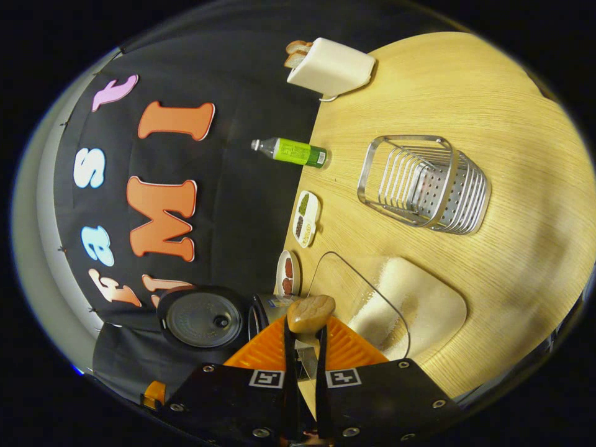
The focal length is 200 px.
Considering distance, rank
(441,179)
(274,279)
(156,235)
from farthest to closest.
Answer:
1. (274,279)
2. (156,235)
3. (441,179)

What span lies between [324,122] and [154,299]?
1.227m

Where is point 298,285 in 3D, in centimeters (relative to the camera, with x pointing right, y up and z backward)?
(0.0, -22.1, -59.9)

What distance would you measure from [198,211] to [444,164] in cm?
79.4

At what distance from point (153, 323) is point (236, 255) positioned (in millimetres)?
839

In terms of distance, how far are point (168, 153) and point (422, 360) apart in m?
0.937

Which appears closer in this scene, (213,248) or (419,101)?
(419,101)

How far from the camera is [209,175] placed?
68.7cm

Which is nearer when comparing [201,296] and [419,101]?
[419,101]

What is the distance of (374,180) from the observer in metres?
0.331

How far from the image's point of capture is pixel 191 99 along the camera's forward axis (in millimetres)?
538

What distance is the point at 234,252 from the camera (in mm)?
837

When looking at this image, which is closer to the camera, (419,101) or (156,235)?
(419,101)

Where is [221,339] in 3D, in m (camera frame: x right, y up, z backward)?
(-0.211, -0.356, -0.422)

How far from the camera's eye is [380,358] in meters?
0.070

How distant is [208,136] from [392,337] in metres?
0.835

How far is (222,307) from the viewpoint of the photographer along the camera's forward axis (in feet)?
1.467

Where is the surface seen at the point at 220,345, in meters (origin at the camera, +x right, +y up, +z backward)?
(-0.213, -0.373, -0.412)

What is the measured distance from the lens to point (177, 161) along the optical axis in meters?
0.626

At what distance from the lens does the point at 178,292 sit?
37.9cm

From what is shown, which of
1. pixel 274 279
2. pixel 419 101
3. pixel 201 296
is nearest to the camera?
pixel 419 101

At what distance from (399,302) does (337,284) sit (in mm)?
191

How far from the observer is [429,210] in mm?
194
